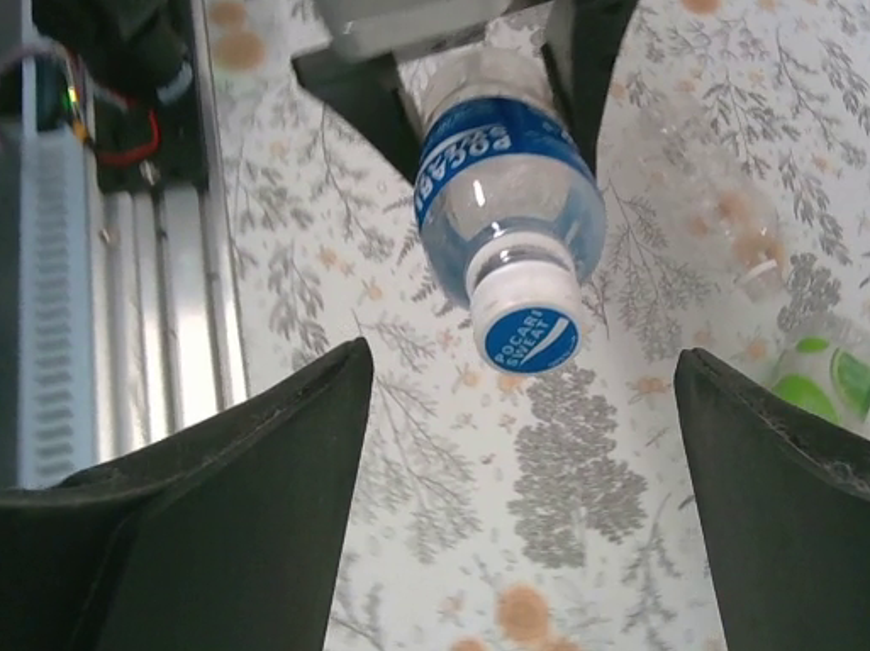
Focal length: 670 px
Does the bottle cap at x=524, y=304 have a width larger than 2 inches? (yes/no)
no
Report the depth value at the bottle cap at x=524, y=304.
16.8 centimeters
